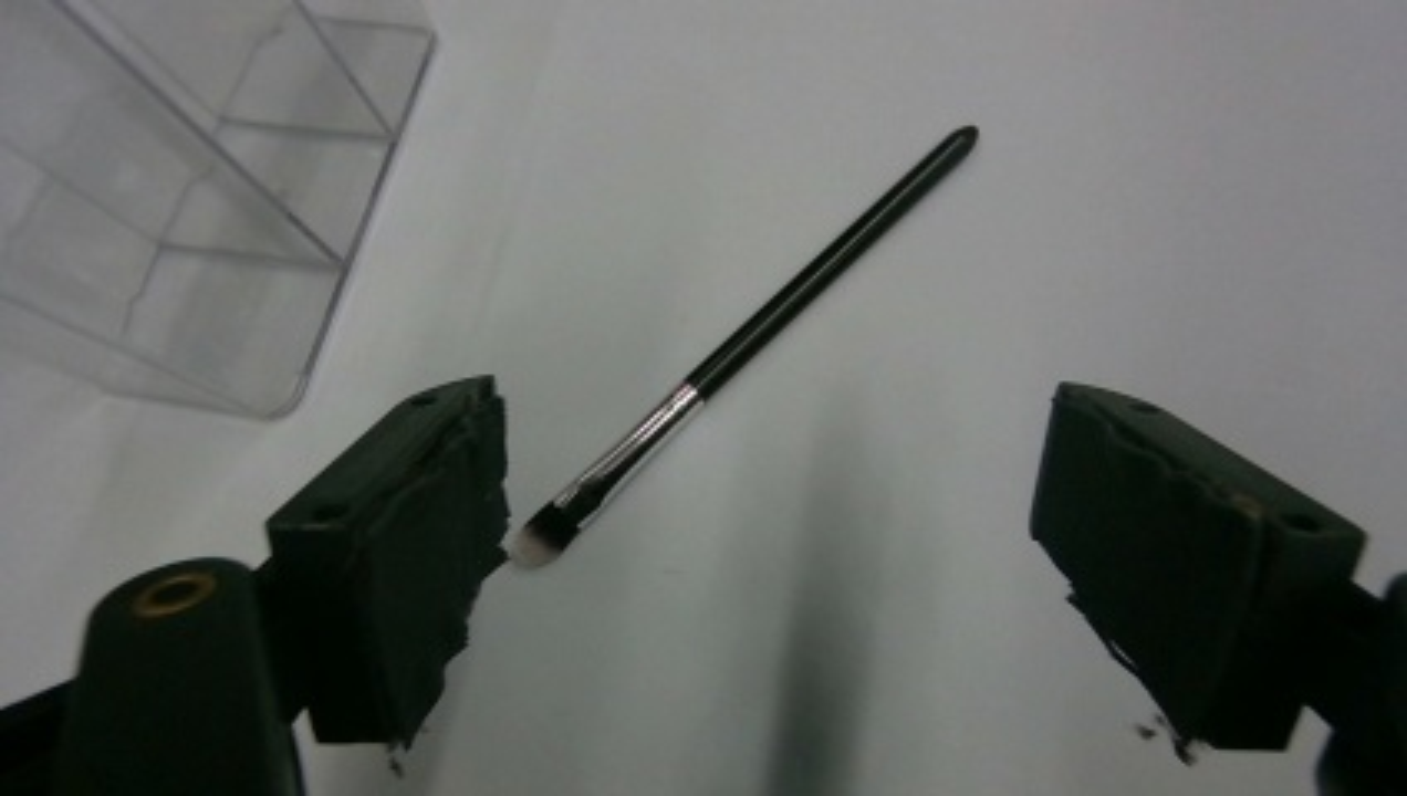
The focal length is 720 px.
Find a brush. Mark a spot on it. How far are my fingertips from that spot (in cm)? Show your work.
Where the fingertips would meet: at (764, 446), depth ~ 11.4 cm
Brush: at (748, 343), depth ~ 17.1 cm
Ahead = object depth - fingertip depth = 17.1 - 11.4 = 5.7 cm
Right of the fingertips ~ 0.1 cm
Down from the fingertips ~ -2.1 cm
Straight-line distance = sqrt(ahead**2 + right**2 + down**2) = sqrt(5.7**2 + 0.1**2 + (-2.1)**2) = 6.1 cm
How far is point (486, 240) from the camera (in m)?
0.192
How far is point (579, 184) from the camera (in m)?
0.196
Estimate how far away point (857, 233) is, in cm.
17.9
